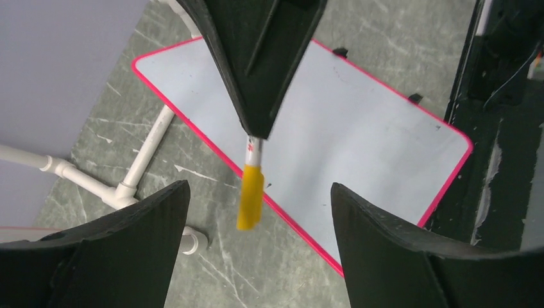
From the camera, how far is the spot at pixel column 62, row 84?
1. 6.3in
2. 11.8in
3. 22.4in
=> 3. 22.4in
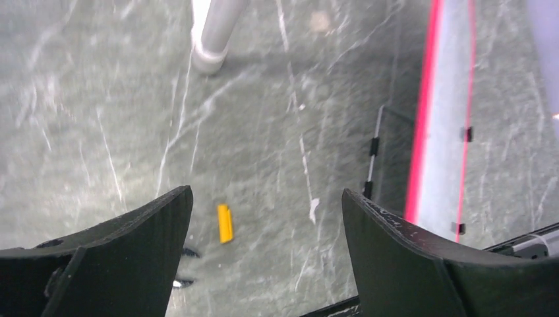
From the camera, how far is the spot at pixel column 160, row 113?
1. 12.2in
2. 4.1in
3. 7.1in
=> 1. 12.2in
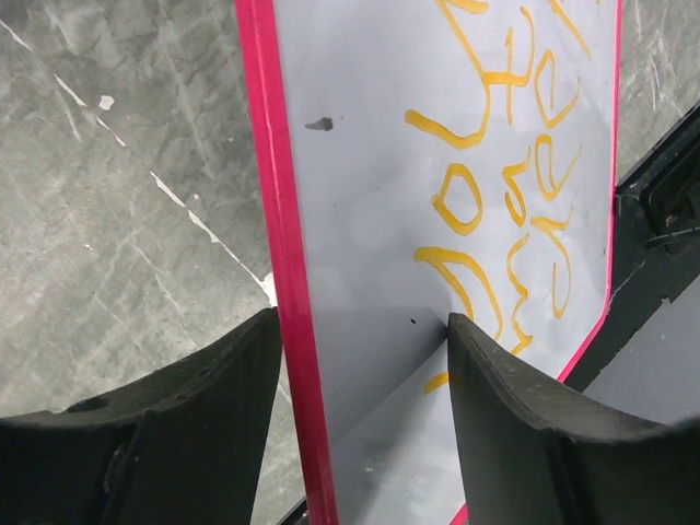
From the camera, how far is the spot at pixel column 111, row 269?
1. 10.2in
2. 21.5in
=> 1. 10.2in
